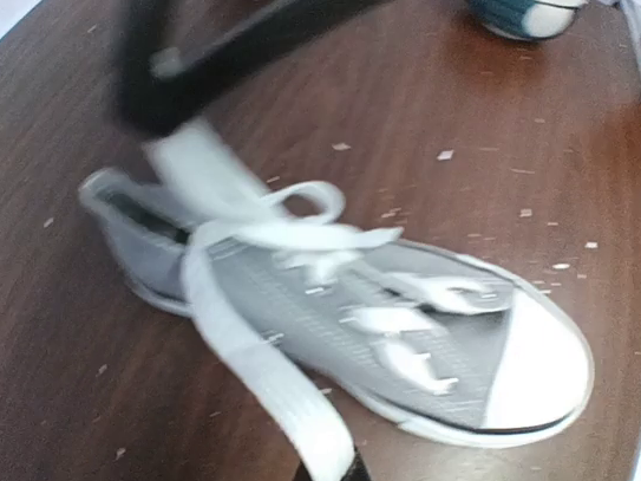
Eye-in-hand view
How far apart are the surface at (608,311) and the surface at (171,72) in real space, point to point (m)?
Roughly 0.261 meters
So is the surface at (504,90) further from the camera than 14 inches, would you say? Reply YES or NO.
NO
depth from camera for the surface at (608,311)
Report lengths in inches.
Roughly 8.0 inches
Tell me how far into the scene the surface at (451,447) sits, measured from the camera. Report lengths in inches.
Roughly 6.9 inches
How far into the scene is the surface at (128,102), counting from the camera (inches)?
Roughly 3.2 inches
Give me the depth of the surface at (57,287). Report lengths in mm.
Roughly 211 millimeters
